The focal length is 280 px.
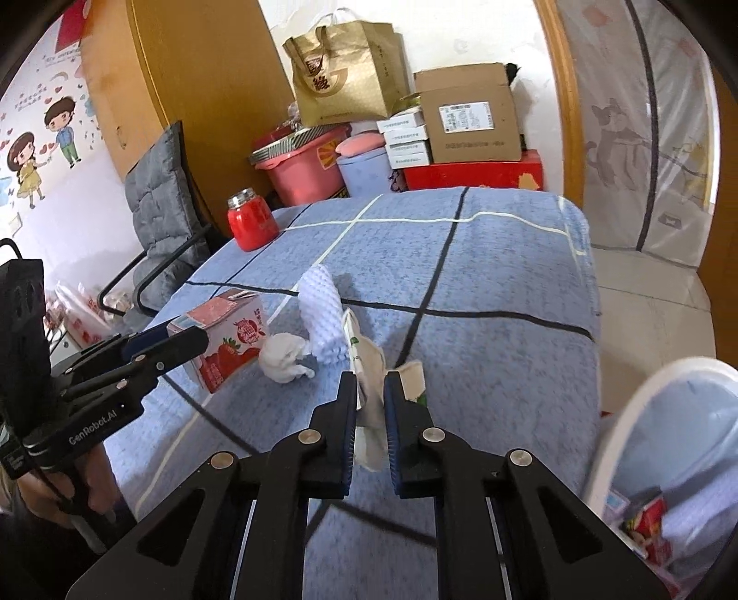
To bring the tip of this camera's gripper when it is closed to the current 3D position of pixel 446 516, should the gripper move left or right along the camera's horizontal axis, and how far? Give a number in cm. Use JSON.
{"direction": "right", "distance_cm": 1.7}

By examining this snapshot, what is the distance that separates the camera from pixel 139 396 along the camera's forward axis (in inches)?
4.12

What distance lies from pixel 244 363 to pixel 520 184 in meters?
0.73

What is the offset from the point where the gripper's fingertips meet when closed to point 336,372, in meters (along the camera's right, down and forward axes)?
(-0.024, 0.011, 0.084)

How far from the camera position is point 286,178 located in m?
0.79

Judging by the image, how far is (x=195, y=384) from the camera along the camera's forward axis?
24.8 cm

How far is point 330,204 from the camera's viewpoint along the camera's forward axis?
0.51m

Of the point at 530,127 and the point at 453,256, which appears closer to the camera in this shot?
the point at 453,256

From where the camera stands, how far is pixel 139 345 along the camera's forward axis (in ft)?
0.49

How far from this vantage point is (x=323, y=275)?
0.26 meters

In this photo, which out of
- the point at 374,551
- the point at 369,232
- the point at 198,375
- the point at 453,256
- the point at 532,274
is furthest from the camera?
the point at 369,232

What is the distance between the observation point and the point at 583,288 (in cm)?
20.5

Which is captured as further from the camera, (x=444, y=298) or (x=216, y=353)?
(x=444, y=298)

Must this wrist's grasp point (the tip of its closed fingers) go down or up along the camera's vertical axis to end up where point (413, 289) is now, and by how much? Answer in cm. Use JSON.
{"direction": "up", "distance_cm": 5.6}

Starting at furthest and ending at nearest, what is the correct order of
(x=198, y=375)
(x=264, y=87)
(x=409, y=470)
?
(x=264, y=87) > (x=198, y=375) > (x=409, y=470)

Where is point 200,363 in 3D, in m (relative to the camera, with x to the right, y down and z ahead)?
(-0.111, 0.035, 0.164)

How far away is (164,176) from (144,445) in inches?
22.55

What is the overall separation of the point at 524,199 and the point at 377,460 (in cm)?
37.6

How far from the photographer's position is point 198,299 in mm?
393

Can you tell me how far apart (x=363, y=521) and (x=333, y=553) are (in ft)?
0.09

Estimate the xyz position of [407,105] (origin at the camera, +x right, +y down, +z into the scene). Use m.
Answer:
(0.113, -0.565, 0.627)

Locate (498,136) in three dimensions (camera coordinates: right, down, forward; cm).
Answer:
(32.6, -43.1, 55.4)

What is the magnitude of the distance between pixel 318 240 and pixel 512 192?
296 mm

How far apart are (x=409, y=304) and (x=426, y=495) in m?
0.19

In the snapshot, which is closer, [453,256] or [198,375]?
[198,375]

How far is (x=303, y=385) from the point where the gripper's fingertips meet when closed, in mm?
101

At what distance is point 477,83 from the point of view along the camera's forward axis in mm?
474
